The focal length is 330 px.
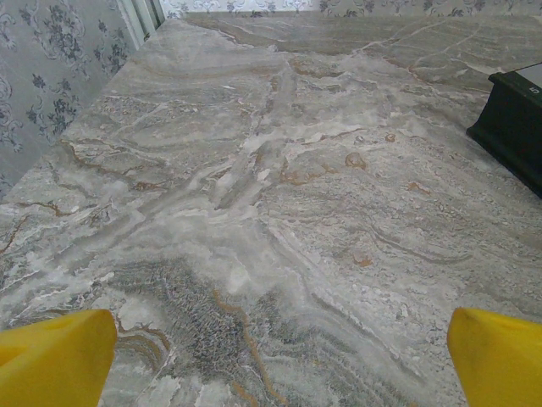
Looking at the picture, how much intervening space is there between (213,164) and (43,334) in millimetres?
164

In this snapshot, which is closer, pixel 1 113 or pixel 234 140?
pixel 234 140

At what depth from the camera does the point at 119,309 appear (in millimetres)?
168

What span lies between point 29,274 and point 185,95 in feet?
0.589

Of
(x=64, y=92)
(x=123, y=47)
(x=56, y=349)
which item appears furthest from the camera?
(x=123, y=47)

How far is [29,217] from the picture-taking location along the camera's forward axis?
0.214 m

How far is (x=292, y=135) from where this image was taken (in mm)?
242

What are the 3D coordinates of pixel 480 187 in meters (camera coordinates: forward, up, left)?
(0.196, 0.010, -0.122)

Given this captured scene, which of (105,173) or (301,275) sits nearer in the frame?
(301,275)

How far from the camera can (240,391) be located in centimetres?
14.0

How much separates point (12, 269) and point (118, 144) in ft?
0.360

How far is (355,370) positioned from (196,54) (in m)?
0.316

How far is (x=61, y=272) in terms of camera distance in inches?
7.30

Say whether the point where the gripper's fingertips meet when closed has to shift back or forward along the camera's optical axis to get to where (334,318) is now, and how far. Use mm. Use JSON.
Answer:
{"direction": "forward", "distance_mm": 63}

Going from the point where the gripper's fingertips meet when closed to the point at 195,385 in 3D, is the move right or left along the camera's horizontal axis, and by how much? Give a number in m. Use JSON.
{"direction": "left", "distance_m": 0.036}

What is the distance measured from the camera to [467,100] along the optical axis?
249 millimetres

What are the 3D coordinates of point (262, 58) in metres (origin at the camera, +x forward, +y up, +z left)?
(0.317, 0.140, 0.012)

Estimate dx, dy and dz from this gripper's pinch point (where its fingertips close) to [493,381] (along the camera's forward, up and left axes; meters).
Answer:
(-0.018, -0.006, -0.049)

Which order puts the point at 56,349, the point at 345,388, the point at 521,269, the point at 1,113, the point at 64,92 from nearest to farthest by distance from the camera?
1. the point at 56,349
2. the point at 345,388
3. the point at 521,269
4. the point at 1,113
5. the point at 64,92

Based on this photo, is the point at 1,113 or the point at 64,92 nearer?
the point at 1,113

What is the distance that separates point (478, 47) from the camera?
0.968 ft

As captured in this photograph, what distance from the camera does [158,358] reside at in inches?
5.97

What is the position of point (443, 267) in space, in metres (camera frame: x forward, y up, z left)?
(0.167, -0.032, -0.085)

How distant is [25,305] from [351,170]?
7.90 inches

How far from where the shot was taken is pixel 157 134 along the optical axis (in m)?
0.257

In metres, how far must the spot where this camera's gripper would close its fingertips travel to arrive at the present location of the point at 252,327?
0.069

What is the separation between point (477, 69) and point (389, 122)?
106mm
